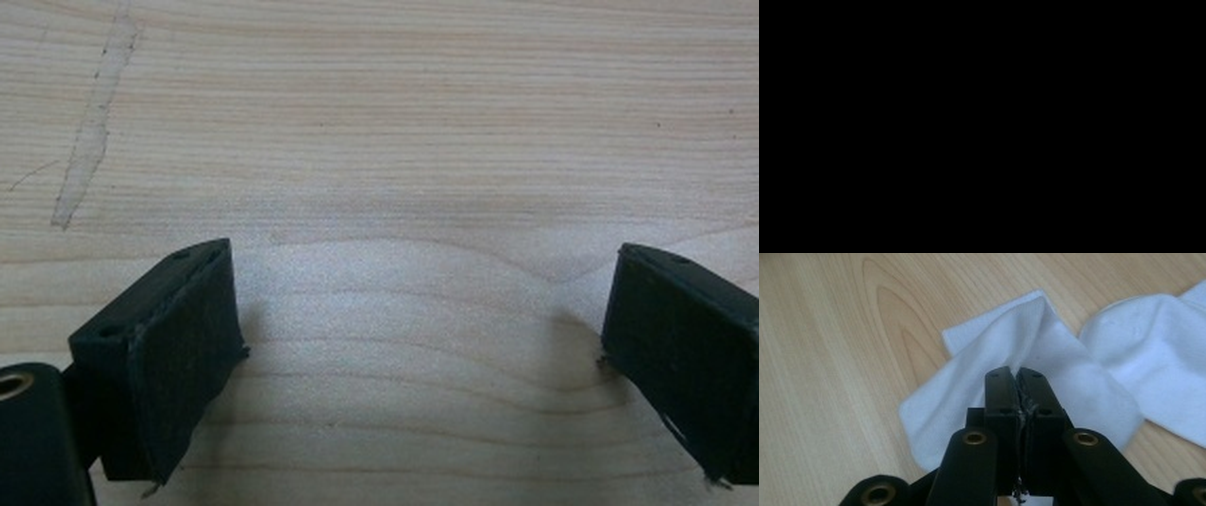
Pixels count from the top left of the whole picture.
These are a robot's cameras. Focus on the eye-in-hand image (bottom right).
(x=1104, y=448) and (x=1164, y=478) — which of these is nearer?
(x=1104, y=448)

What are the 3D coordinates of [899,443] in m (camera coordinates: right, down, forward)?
(-0.045, 0.035, 0.158)

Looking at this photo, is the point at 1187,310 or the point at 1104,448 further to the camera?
the point at 1187,310

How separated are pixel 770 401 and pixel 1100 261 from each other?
0.757 feet

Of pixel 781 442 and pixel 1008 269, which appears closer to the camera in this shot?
pixel 781 442

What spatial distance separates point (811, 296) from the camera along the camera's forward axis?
0.636 feet

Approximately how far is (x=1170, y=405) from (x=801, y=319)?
22.7 centimetres

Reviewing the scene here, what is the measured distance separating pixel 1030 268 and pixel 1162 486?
15.6 cm

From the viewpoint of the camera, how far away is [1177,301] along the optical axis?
167mm

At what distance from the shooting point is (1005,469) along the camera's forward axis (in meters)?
0.08

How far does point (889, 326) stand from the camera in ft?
0.61

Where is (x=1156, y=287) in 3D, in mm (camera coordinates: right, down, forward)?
(120, -63, 199)

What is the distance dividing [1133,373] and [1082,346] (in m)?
0.03

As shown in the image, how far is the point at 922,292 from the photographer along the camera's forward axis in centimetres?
19.5

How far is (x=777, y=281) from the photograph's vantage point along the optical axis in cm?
19.8

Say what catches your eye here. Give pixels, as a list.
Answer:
- white cloth (1048,361)

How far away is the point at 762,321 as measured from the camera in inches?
7.35

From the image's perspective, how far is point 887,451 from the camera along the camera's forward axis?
0.16 m
